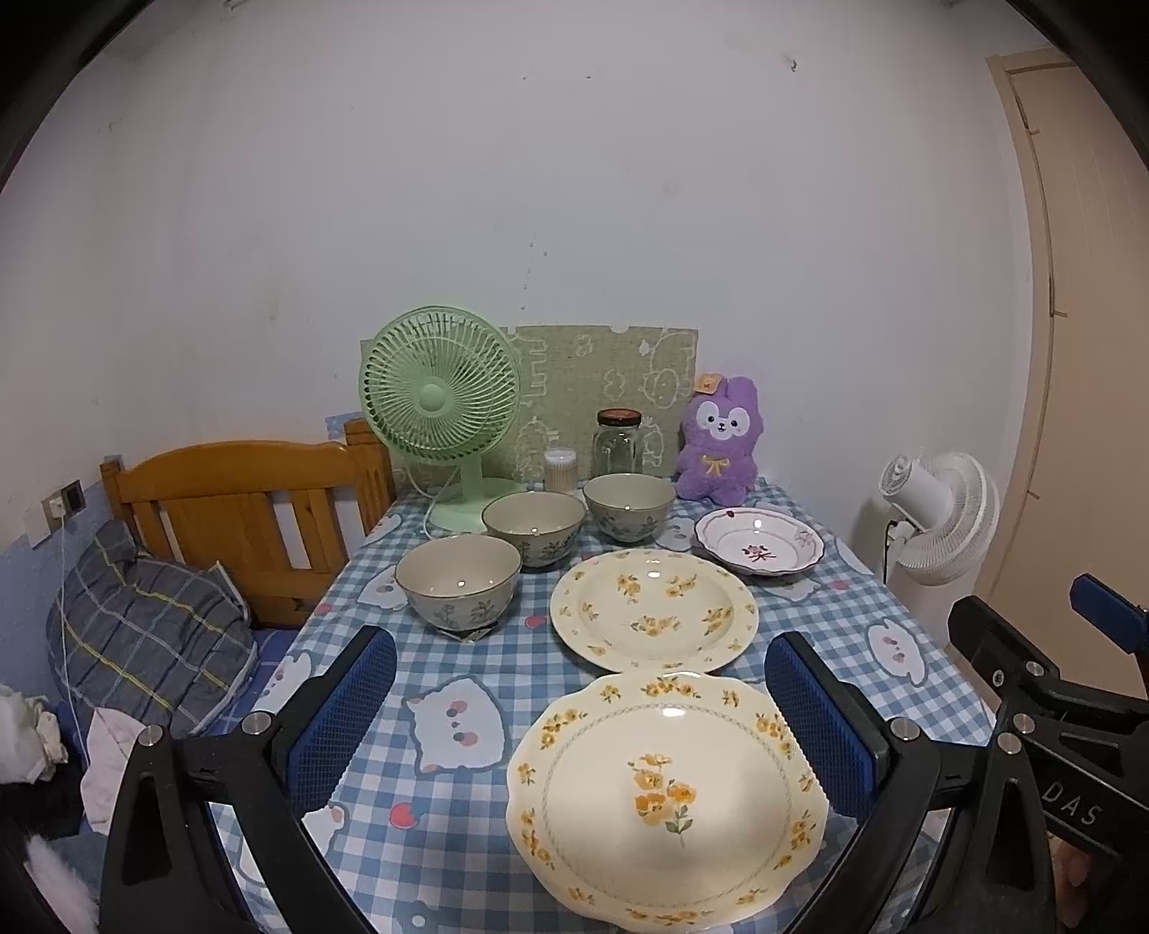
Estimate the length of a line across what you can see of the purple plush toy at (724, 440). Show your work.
Real size ≈ 12.7 cm
Edge pixels: (682, 435), (756, 444)
Size in pixels = sqrt((756 - 682)^2 + (444 - 435)^2) = 75 px
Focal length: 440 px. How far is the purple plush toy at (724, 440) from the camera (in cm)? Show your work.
Distance from the camera = focal length * real size / size in pixels = 440 * 12.7 / 75 = 74.5 cm
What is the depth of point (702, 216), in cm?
63.1
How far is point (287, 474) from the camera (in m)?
0.74
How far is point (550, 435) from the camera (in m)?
0.78
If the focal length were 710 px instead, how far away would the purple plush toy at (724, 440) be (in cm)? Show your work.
Distance from the camera = focal length * real size / size in pixels = 710 * 12.7 / 75 = 120.2 cm
